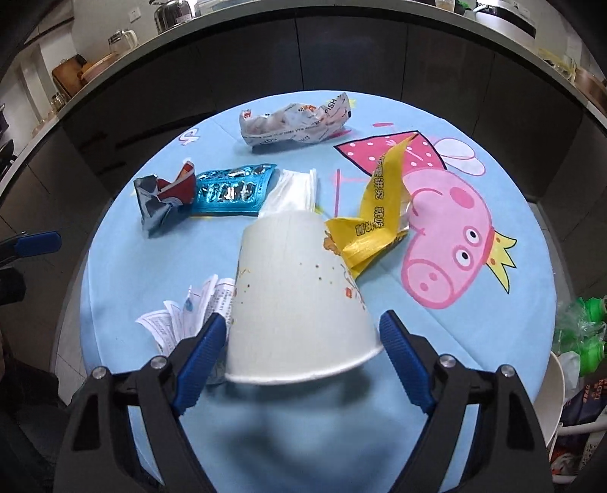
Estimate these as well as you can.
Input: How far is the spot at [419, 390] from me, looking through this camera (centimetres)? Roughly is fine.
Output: Close to 6 cm.
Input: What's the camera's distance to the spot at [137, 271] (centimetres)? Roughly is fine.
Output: I'd estimate 19 cm.
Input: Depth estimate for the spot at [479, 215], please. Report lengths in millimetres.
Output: Depth: 182 mm.
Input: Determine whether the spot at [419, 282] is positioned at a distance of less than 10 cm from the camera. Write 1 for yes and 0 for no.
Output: 0
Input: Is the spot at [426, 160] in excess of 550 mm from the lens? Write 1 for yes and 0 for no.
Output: 0
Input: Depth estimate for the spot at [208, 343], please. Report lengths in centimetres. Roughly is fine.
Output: 9 cm or so.
